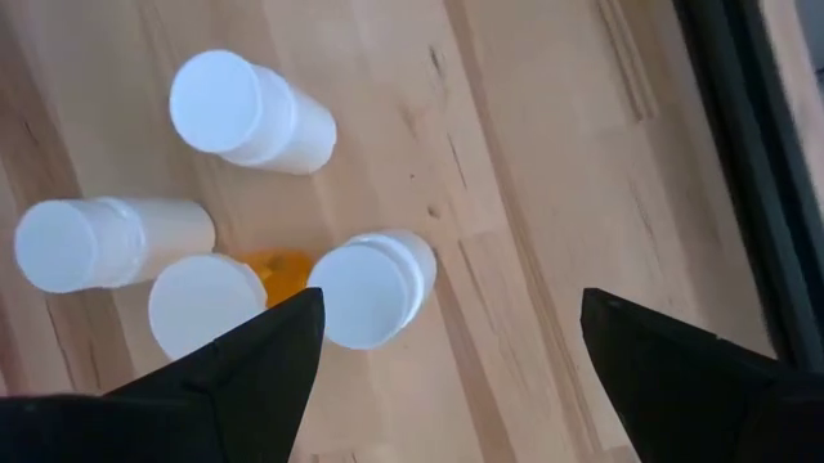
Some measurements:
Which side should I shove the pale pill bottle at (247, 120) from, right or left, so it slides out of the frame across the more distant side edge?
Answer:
Left.
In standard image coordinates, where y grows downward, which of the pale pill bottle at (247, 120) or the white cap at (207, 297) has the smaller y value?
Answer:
The pale pill bottle.
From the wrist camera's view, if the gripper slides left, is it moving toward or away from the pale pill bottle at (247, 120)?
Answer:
Toward.
